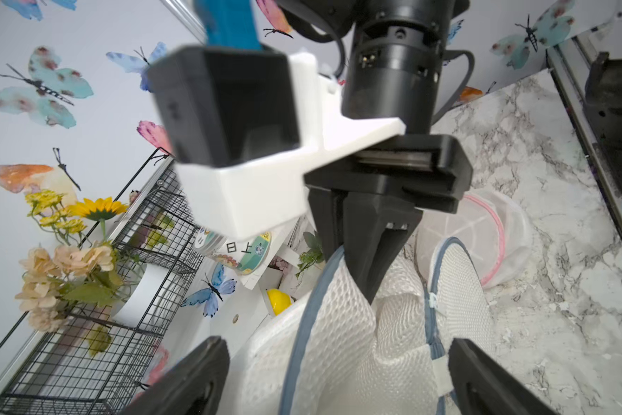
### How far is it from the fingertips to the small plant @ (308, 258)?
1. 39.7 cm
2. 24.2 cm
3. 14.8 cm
1.

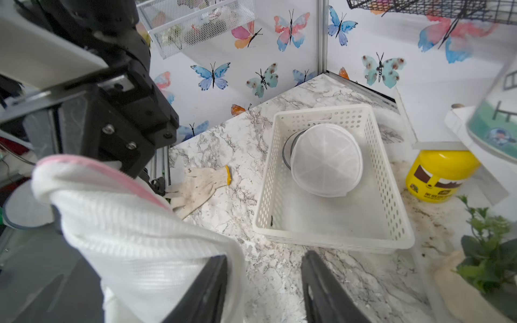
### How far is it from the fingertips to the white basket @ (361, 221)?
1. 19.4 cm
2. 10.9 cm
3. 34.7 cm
3.

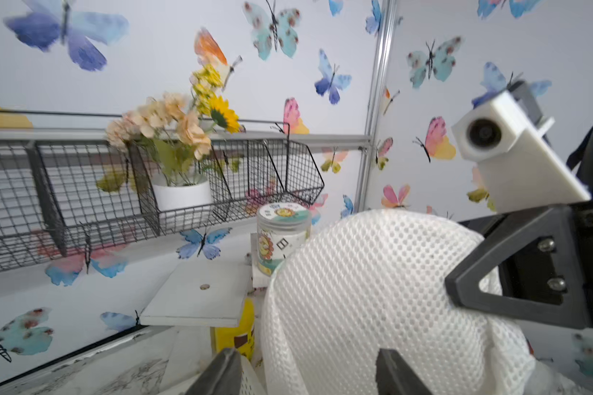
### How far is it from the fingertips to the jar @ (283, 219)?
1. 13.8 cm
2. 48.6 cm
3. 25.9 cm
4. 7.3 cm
3.

